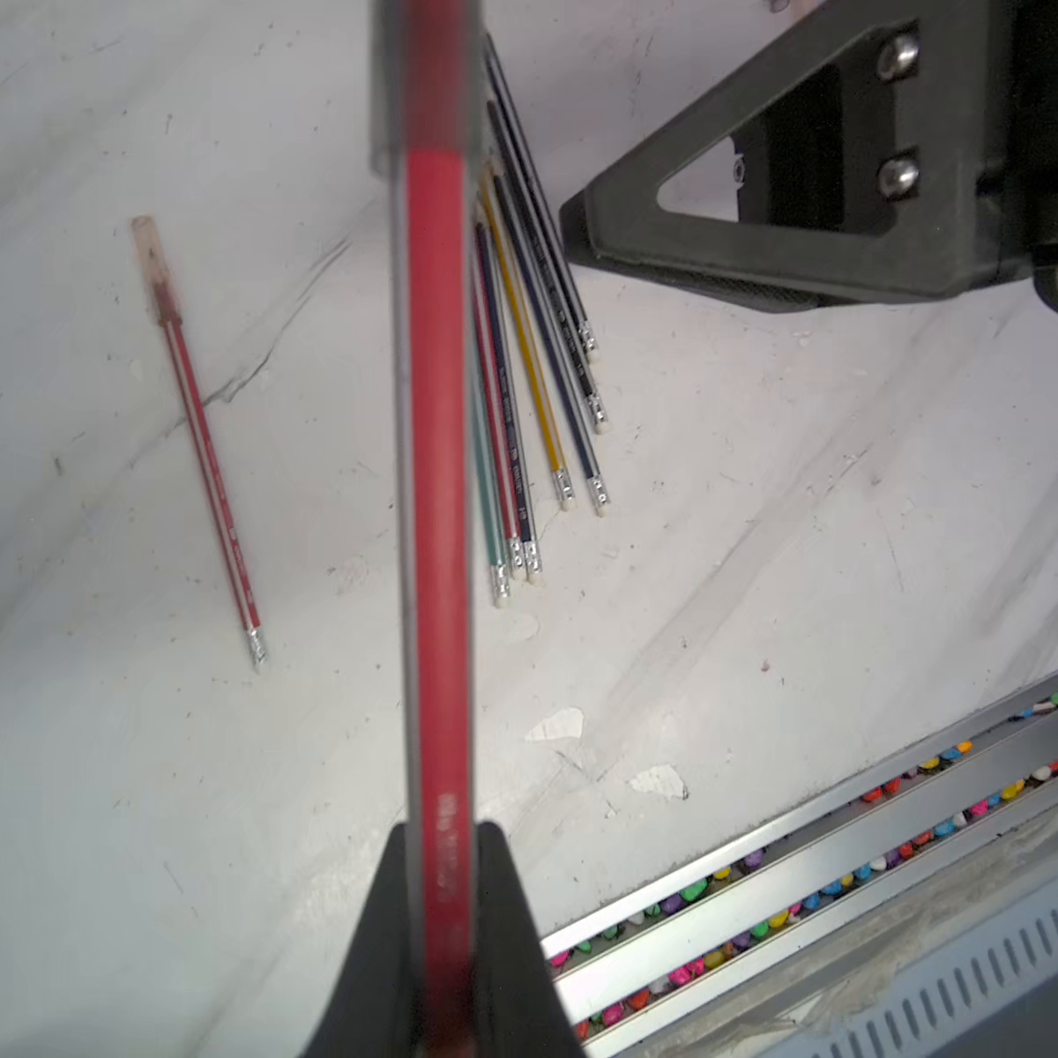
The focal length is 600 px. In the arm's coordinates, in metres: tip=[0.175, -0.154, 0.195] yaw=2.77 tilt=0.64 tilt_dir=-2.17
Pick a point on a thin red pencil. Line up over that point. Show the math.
Thin red pencil: pixel (151, 255)
Going straight down, the gripper lands at: (386, 703)
Error right in the picture ≈ -0.111 m
Error up in the picture ≈ 0.192 m
Picture right, in the arm's axes = (cos(yaw), sin(yaw)) = (cos(2.77), sin(2.77)) = (-0.932, 0.363)
Picture up, in the arm's axes = (-sin(yaw), cos(yaw)) = (-0.363, -0.932)
Move = error right × picture right + error up × picture up = -0.111 × (-0.932, 0.363) + 0.192 × (-0.363, -0.932) = (0.034, -0.219) m
New position = tip + move = (0.175, -0.154) + (0.034, -0.219) = (0.209, -0.373) m
Distance to move = √(0.034² + (-0.219)²) = 0.222 m
Already lined up (within 0.02 m)? 0.222 ≥ 0.02, so no
